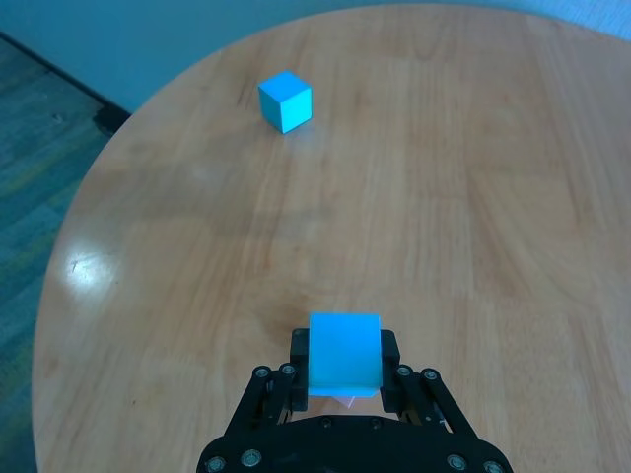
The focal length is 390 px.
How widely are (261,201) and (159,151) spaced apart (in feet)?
0.325

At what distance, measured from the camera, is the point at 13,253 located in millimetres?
1125

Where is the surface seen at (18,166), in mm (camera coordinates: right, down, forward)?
(-1011, -247, 1309)

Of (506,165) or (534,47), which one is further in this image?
(534,47)

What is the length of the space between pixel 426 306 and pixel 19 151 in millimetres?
1601

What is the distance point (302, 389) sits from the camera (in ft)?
0.452

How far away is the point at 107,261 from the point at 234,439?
0.650ft

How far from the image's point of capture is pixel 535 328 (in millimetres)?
231

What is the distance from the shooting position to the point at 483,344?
0.226 m

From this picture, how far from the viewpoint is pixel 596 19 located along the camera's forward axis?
1.304 ft

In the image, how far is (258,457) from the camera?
9.4cm

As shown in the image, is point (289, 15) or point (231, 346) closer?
point (231, 346)

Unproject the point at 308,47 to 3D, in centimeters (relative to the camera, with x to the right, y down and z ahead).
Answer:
(-0.7, -18.9, 38.4)

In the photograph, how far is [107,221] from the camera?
27.2cm

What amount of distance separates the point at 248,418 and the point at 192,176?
8.46 inches

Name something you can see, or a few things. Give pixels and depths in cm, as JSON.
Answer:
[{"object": "light blue block", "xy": [344, 354], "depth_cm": 15.3}]

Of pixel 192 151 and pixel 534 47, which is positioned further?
pixel 534 47

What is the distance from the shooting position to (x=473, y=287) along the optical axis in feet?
0.807
